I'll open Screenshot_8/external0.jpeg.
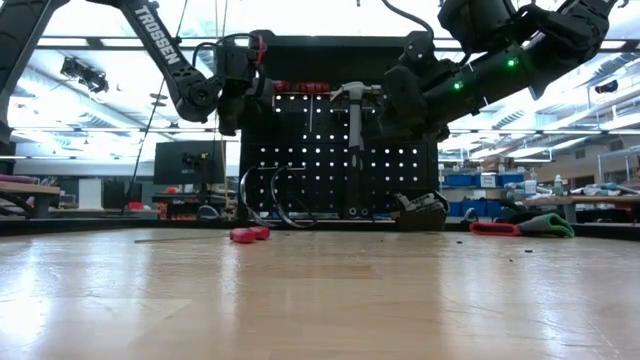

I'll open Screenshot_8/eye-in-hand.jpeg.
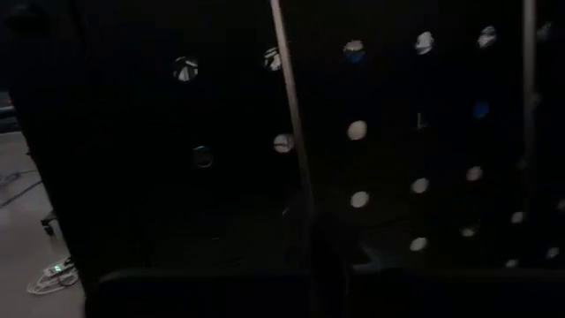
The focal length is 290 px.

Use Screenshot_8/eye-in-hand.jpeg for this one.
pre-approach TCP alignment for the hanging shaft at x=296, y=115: left: 1 cm and up: 3 cm
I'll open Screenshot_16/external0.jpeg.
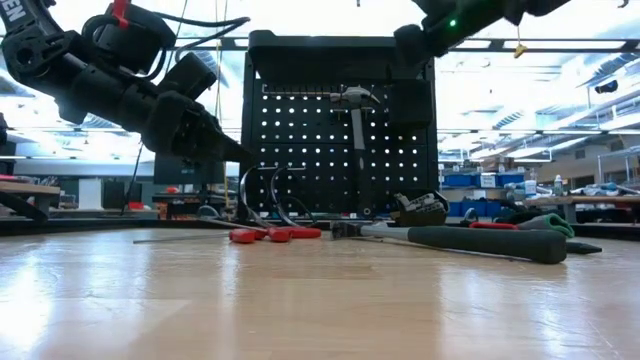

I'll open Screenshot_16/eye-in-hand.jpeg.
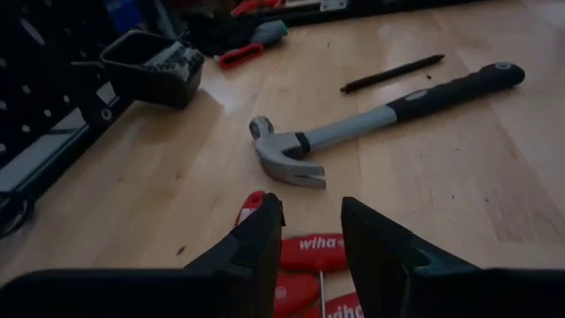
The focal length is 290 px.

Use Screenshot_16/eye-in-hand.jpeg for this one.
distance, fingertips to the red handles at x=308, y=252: 10 cm
